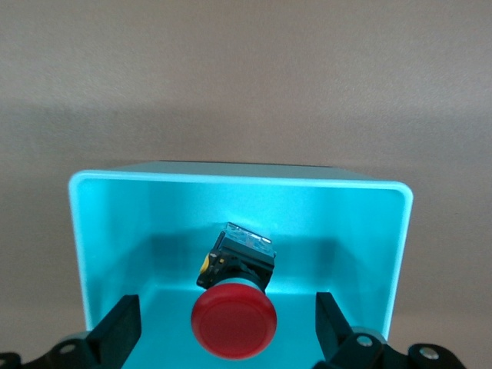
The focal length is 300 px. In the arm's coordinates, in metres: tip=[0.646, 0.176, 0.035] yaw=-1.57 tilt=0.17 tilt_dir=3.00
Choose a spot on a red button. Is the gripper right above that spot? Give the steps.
Red button: pixel (234, 323)
Where the gripper would land: (229, 300)
Error right in the image ≈ 0.005 m
Error up in the image ≈ 0.013 m (measured in the arm's xy plane; from this camera angle, the point appears below the landing spot)
Image right, in the arm's axes = (cos(yaw), sin(yaw)) = (cos(-1.57), sin(-1.57)) = (0.001, -1.000)
Image up, in the arm's axes = (-sin(yaw), cos(yaw)) = (1.000, 0.001)
Move = error right × image right + error up × image up = 0.005 × (0.001, -1.000) + 0.013 × (1.000, 0.001) = (0.013, -0.005) m
Goal = tip + move = (0.646, 0.176) + (0.013, -0.005) = (0.659, 0.171) m
Length of the move = √(0.013² + (-0.005)²) = 0.014 m
Lined up (within 0.02 m)? 0.014 < 0.02, so yes
